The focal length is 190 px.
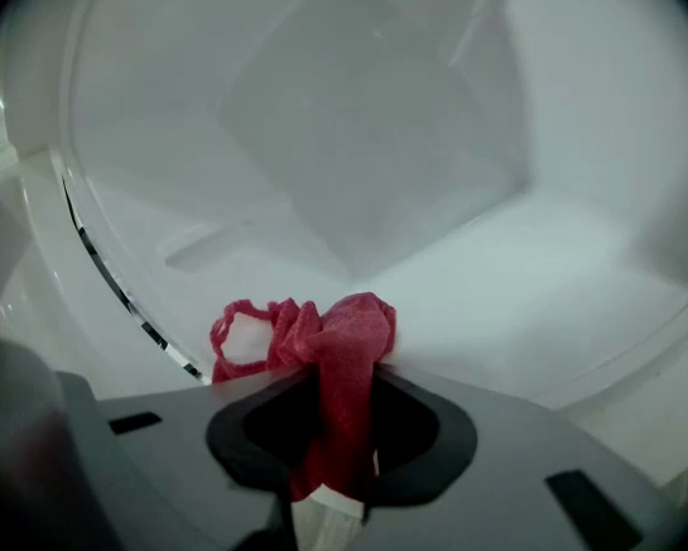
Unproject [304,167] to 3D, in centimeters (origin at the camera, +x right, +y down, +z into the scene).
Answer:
(-4.0, -10.9, 17.5)

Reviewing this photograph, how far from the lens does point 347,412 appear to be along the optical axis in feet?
0.261

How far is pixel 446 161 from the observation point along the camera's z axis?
13.9cm

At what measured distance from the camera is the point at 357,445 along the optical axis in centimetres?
7.4

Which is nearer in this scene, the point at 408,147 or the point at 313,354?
the point at 313,354

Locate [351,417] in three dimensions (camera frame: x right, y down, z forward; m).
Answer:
(0.003, 0.068, 0.079)

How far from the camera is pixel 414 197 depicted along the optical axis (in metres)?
0.164

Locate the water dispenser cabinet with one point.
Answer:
[549, 278]

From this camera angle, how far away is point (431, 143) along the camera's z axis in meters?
0.134

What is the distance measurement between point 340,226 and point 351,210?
0.023 metres

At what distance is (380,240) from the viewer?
0.647ft

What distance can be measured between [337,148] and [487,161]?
5.36 inches

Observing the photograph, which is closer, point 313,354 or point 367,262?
point 313,354

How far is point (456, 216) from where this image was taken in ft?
0.531

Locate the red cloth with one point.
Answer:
(350, 326)

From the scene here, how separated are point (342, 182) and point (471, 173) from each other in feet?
0.391

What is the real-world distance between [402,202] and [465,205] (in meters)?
0.060

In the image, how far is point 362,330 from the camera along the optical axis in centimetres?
10.4

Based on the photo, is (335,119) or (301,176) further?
(301,176)
